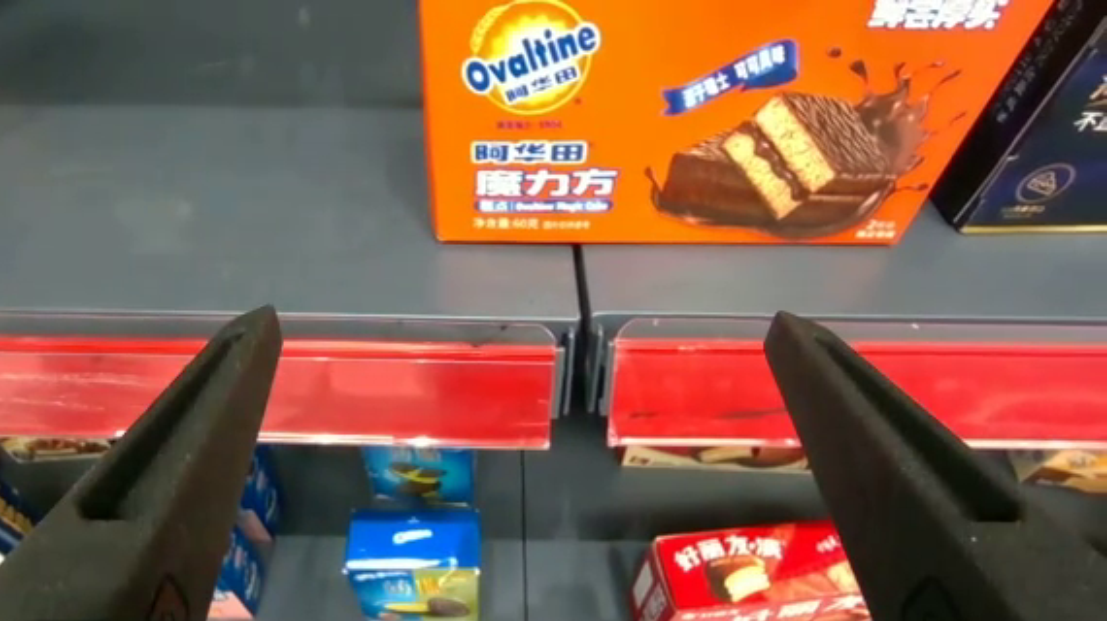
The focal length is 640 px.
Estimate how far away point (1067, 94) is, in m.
0.200
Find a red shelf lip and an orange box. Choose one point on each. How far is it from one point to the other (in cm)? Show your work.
Red shelf lip: at (428, 394), depth ≈ 21.8 cm
Orange box: at (661, 119), depth ≈ 19.8 cm
Difference in the image plane ≈ 11.5 cm
Depth difference = 21.8 - 19.8 = 2.0 cm
Straight-line distance = √(difference in the image plane² + depth difference²) = √(11.5² + 2.0²) = 11.7 cm
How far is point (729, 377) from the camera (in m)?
0.215
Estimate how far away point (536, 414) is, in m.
0.222
